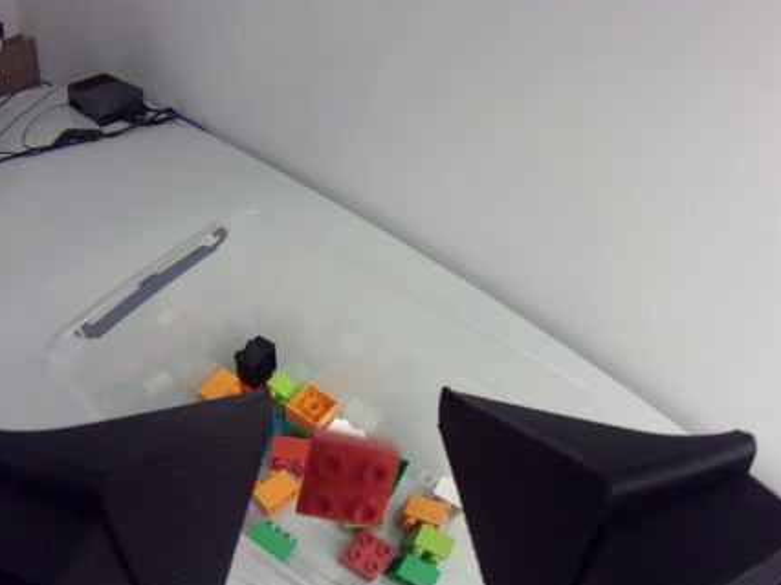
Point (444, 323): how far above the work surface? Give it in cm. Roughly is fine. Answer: approximately 17 centimeters
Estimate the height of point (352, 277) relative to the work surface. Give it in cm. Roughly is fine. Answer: approximately 16 centimeters
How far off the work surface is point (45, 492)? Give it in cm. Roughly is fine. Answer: approximately 29 centimeters
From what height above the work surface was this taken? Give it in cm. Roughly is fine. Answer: approximately 35 centimeters
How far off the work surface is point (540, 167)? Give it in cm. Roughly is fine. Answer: approximately 19 centimeters
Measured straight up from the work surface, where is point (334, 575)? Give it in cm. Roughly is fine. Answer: approximately 0 centimeters
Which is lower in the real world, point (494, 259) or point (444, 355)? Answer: point (494, 259)
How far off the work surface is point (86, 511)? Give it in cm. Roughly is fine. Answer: approximately 29 centimeters
